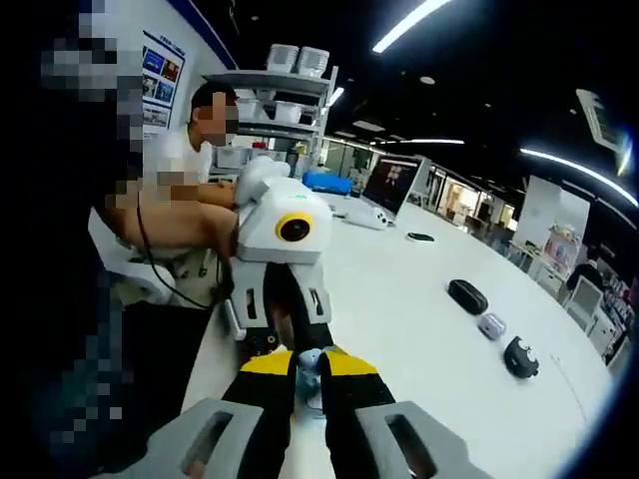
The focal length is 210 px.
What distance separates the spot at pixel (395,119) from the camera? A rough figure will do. 157 inches
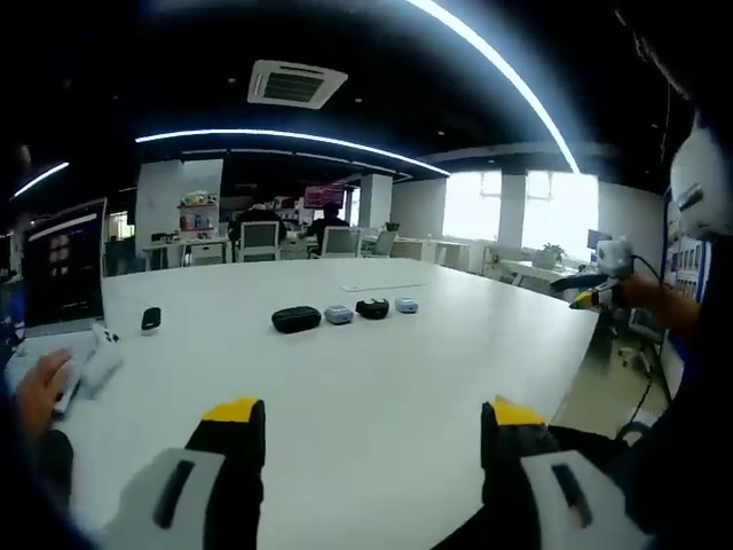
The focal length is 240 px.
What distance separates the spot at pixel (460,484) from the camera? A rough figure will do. 6 inches
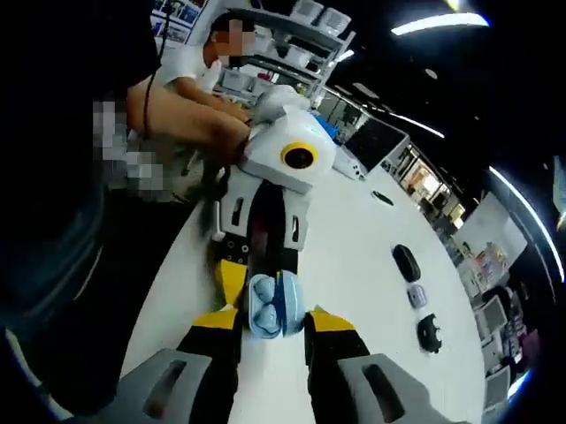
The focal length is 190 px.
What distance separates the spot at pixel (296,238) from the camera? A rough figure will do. 7 inches
